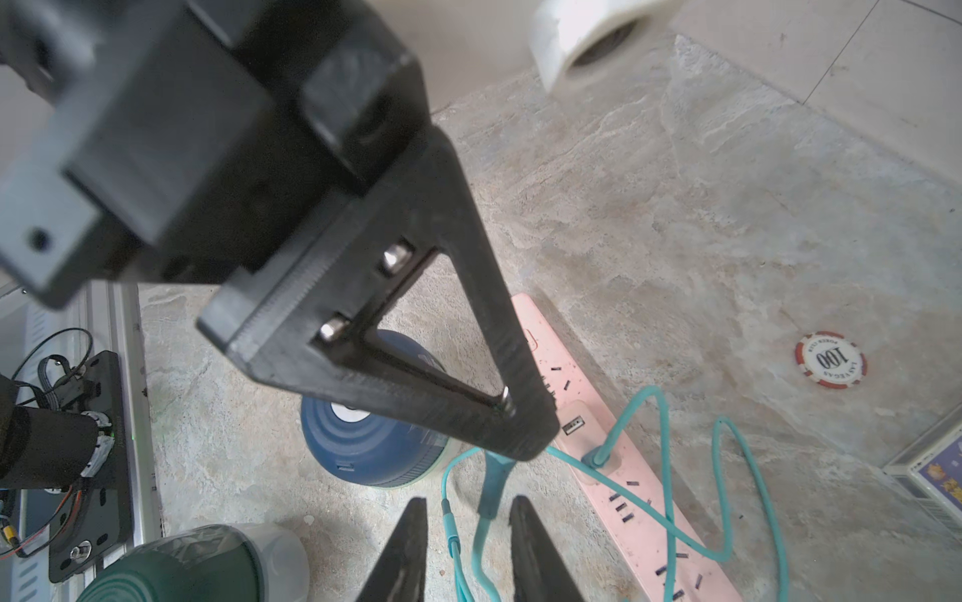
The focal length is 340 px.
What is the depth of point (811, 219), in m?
0.29
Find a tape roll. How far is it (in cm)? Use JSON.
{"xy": [587, 31], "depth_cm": 8.8}
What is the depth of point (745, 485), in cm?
23.1
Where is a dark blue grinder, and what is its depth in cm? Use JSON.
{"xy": [372, 443], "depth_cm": 17.6}
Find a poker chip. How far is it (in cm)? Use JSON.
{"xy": [830, 359], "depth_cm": 24.7}
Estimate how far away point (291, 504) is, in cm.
28.7
